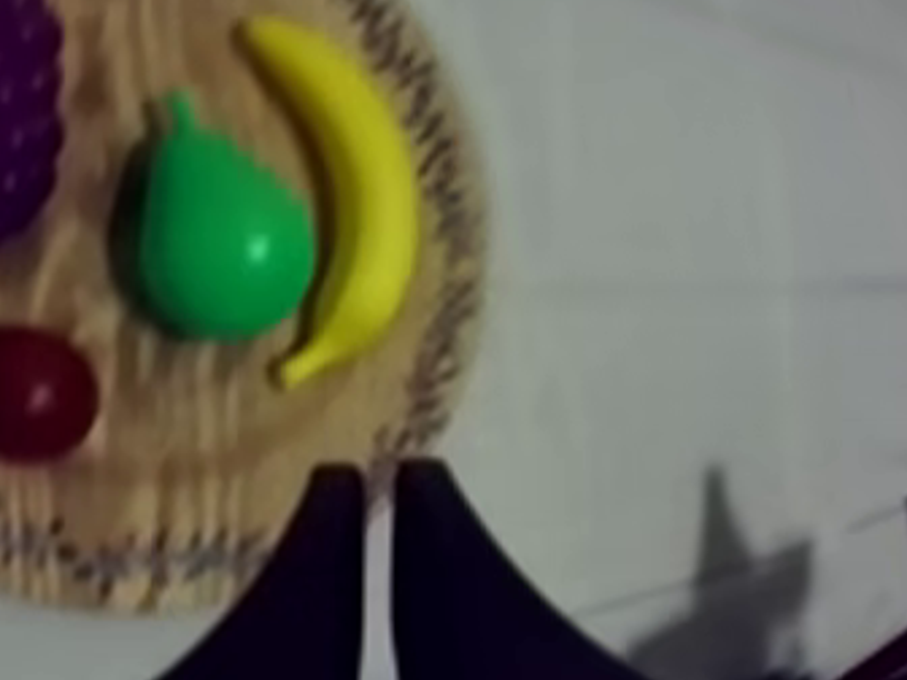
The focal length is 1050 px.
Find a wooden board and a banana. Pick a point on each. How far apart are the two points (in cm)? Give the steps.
Wooden board: at (136, 527), depth ~ 39.3 cm
Banana: at (325, 87), depth ~ 43.8 cm
Offset in the image plane ~ 19.2 cm
Depth offset = 43.8 - 39.3 = 4.5 cm
Total distance = sqrt(offset in the image plane**2 + depth offset**2) = sqrt(19.2**2 + 4.5**2) = 19.7 cm
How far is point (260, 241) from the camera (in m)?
0.378
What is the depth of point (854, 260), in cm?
70.3
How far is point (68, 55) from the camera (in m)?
0.413
